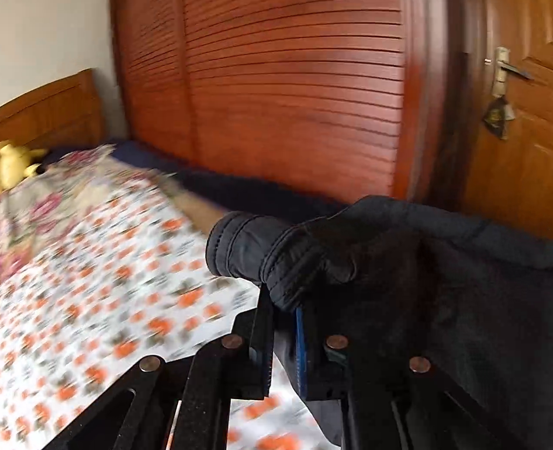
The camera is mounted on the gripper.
distance the surface at (298, 38) and the bedspread located at (76, 302)
A) 65.9 cm B) 42.3 cm
A)

So how far away from us is the bedspread located at (76, 302) in this picture?
A) 80.5 cm B) 38.9 cm
B)

Along the viewing direction, how far away is the surface at (123, 330)?
A) 34.5 cm B) 66.6 cm
A)

Let me know the depth of the surface at (127, 315).
A) 22.0 cm B) 36.7 cm C) 13.2 cm
B)

Does the surface at (362, 134) fall at a range of less than 64 cm from the camera?
A) No B) Yes
B)

ok so the surface at (298, 38) and the surface at (162, 125), which one is further away from the camera in this shot
A) the surface at (162, 125) B) the surface at (298, 38)
A)

In terms of distance from the camera, does the surface at (117, 144) exceed the surface at (296, 82)?
A) Yes B) No
A)

